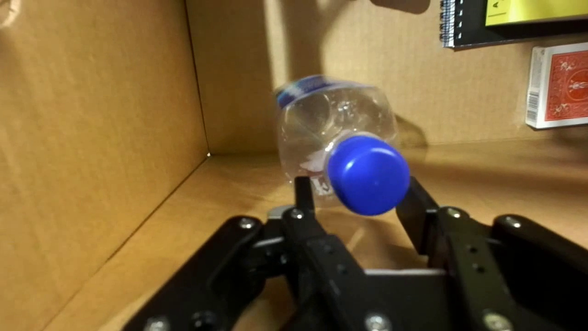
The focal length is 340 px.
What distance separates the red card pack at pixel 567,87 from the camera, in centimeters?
That's 27.3 cm.

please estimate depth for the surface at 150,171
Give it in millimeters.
That's 204 mm.

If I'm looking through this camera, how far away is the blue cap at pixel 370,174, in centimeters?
Its depth is about 13.8 cm.

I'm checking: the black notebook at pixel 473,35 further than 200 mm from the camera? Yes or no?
yes

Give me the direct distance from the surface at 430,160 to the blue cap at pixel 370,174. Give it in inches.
6.1 in or so.

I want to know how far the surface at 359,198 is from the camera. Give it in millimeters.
140 mm or so.

